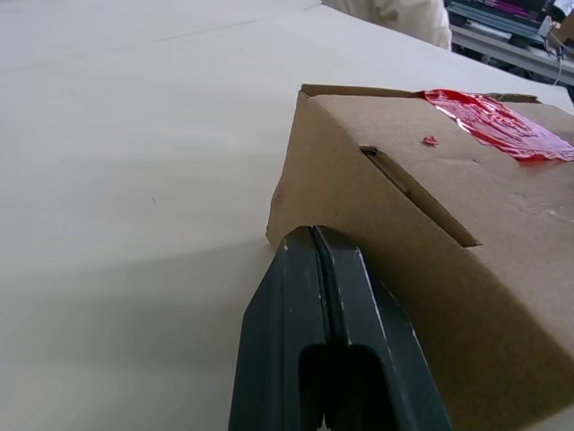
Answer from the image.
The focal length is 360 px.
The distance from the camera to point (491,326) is 6.2 cm.
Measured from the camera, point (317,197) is 10.5 cm away.
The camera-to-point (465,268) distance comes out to 6.6 cm.
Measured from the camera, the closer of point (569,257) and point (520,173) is point (569,257).
